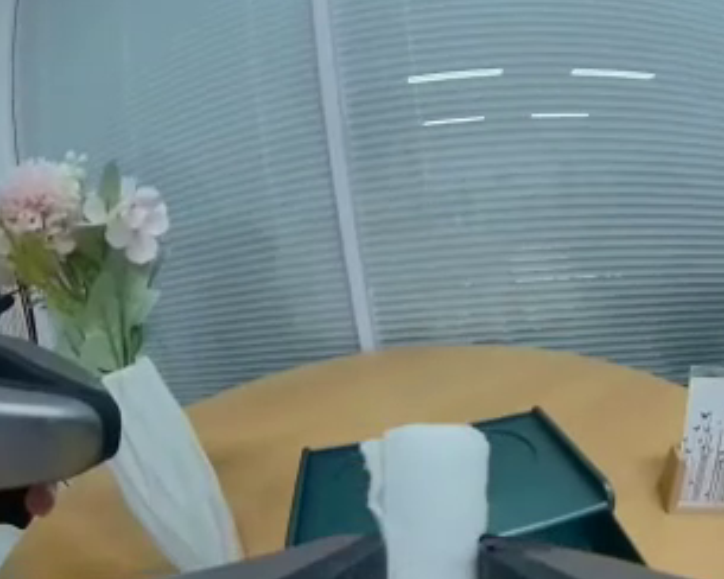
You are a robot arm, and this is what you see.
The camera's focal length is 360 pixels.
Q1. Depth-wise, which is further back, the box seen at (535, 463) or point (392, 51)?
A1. point (392, 51)

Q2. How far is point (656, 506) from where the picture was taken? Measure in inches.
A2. 9.3 inches

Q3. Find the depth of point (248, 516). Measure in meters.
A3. 0.356 meters

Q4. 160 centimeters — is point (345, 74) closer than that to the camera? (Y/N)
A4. Y

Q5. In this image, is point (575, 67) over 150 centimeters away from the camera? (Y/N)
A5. N

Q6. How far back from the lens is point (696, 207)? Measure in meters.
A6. 0.616 meters

